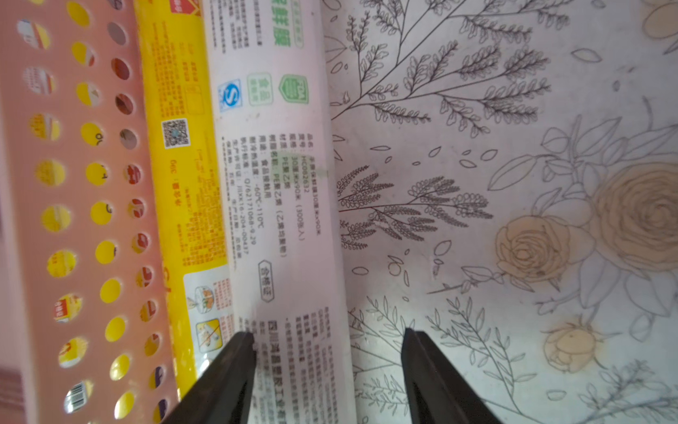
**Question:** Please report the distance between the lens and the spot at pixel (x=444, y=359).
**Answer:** Roughly 82mm

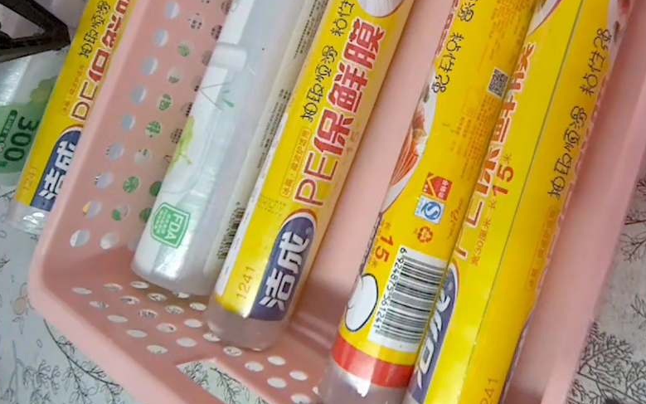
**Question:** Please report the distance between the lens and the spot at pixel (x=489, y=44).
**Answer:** Roughly 234mm

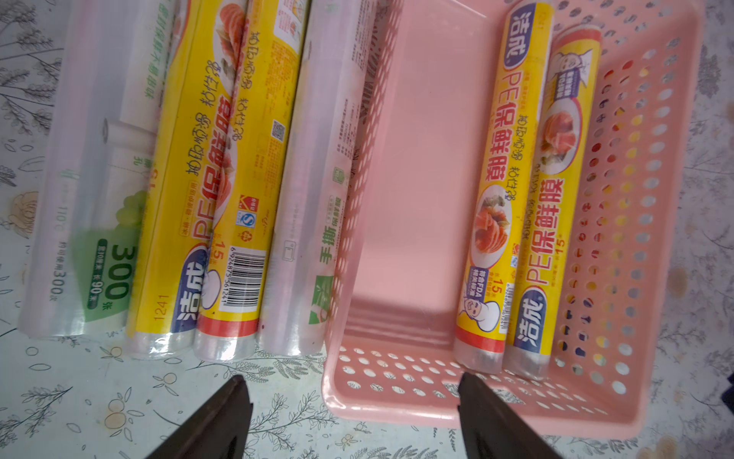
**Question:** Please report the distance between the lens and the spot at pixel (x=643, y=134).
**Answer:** Roughly 229mm

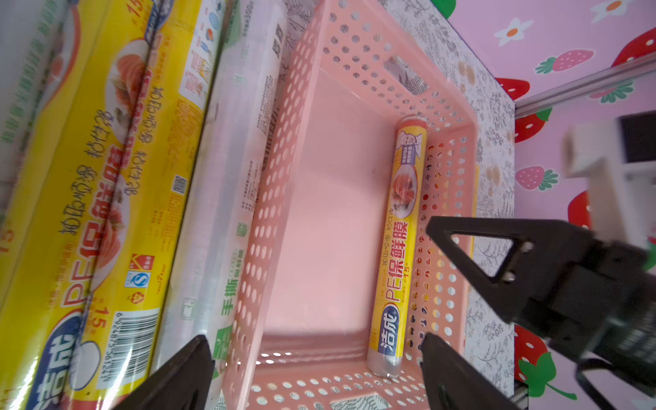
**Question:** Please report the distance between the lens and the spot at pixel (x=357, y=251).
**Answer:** Roughly 282mm

